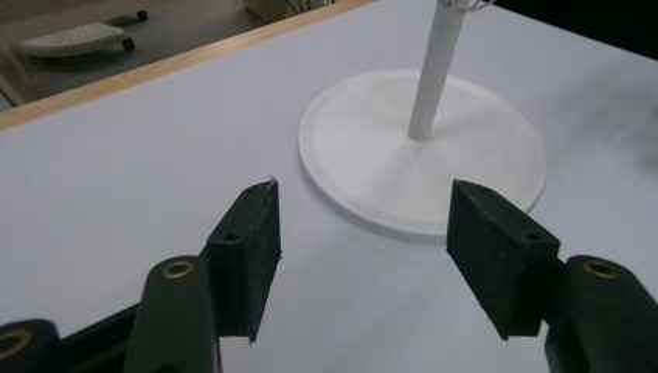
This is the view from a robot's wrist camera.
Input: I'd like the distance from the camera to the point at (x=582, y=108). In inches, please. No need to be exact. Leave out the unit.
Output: 13
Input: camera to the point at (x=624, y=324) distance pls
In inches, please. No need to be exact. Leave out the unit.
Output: 2
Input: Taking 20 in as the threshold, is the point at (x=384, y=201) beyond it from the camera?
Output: No
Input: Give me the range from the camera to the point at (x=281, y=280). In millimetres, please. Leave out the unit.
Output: 216
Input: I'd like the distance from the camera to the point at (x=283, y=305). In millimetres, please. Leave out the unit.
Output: 206
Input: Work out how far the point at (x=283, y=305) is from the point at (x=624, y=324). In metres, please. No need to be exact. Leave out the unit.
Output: 0.18
